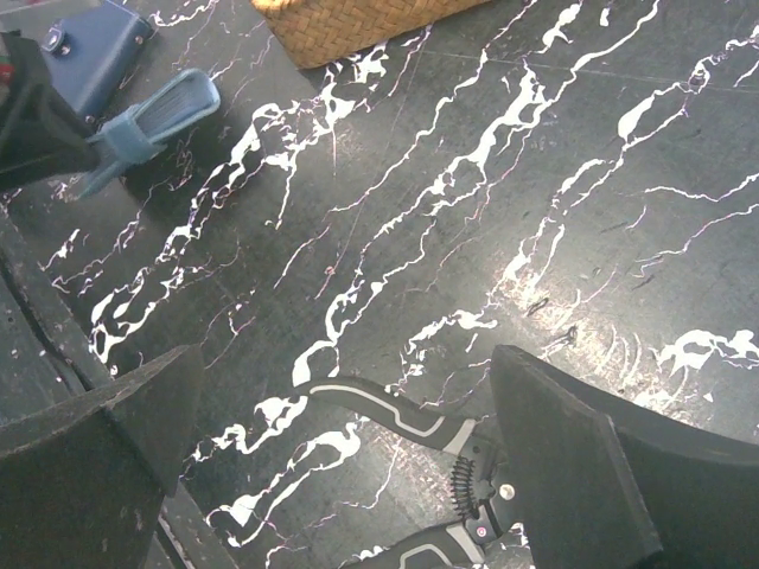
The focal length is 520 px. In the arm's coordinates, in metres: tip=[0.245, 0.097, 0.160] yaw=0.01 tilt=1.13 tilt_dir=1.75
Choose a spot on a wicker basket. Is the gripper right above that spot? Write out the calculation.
Wicker basket: at (324, 29)
Spot straight below the gripper: (420, 378)
Error right in the picture ~ -0.043 m
Error up in the picture ~ 0.206 m
Picture right, in the arm's axes = (cos(yaw), sin(yaw)) = (cos(0.01), sin(0.01)) = (1.000, 0.010)
Picture up, in the arm's axes = (-sin(yaw), cos(yaw)) = (-0.010, 1.000)
Move = error right * picture right + error up * picture up = -0.043 * (1.000, 0.010) + 0.206 * (-0.010, 1.000) = (-0.045, 0.206) m
New position = tip + move = (0.245, 0.097) + (-0.045, 0.206) = (0.200, 0.303) m
Distance to move = sqrt((-0.045)**2 + 0.206**2) = 0.211 m
Lined up (within 0.02 m)? 0.211 >= 0.02, so no
